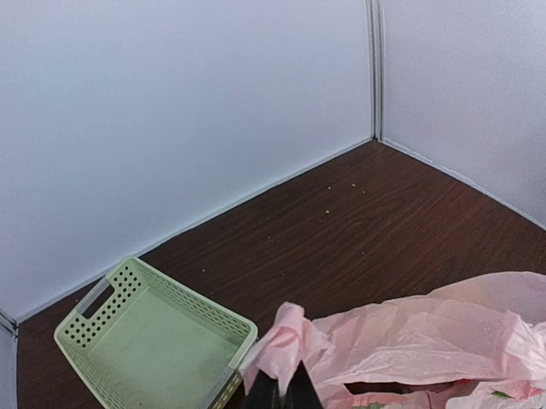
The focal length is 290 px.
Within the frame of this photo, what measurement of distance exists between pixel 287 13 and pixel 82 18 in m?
0.422

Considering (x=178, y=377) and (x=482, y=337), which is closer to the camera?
(x=482, y=337)

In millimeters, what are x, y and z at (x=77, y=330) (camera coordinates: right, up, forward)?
(-344, -199, 375)

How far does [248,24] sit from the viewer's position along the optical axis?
50.5cm

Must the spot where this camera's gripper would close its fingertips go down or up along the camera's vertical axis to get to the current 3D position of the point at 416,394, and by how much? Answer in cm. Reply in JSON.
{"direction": "down", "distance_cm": 16.6}

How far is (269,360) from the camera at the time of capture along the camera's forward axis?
0.252 feet

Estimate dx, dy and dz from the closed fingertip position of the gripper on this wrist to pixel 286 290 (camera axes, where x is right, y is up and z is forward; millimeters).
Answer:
(9, -77, 373)

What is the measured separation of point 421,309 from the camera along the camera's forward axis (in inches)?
14.36

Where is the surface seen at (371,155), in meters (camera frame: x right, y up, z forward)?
(0.251, 0.159, 0.755)

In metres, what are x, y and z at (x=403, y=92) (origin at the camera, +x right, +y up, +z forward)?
(0.345, 0.337, 0.703)

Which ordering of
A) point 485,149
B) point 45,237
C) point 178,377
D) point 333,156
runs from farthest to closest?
point 333,156, point 485,149, point 45,237, point 178,377

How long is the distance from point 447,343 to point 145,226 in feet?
1.986

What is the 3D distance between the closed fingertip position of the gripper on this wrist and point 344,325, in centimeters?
30.2

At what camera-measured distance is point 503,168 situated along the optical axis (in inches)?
21.11

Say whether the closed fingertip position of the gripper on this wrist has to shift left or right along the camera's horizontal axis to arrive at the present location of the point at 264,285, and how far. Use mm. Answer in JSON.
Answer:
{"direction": "left", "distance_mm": 28}

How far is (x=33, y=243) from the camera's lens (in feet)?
1.472

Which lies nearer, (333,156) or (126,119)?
(126,119)

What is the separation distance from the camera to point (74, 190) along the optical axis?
1.530 ft

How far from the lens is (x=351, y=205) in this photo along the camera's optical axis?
23.90 inches

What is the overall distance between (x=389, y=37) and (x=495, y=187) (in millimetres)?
485

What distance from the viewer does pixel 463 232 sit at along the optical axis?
19.34 inches

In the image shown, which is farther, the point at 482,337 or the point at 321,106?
the point at 321,106

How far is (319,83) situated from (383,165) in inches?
10.53

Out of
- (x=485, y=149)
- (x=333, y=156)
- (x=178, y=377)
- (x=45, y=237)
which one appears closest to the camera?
(x=178, y=377)

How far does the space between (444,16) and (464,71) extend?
13.8 cm

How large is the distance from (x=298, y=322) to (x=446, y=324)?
13.49 inches

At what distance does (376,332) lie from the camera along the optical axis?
34.8 centimetres
